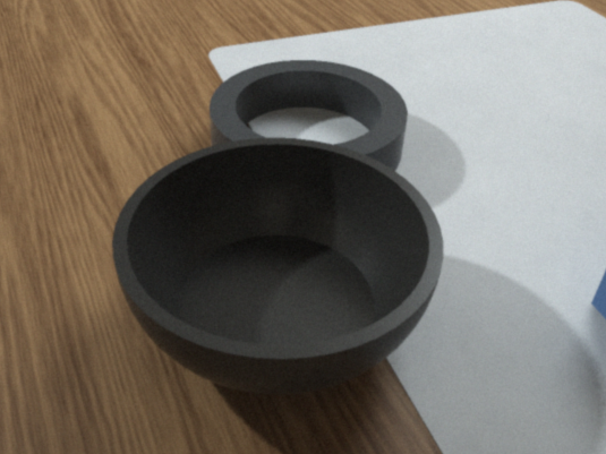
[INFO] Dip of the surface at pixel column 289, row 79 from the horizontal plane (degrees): 90
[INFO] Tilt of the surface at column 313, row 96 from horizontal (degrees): 90
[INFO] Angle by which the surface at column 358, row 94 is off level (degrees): 90
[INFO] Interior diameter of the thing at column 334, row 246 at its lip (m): 0.107
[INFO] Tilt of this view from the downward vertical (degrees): 49
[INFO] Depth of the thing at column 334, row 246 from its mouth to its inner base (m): 0.038
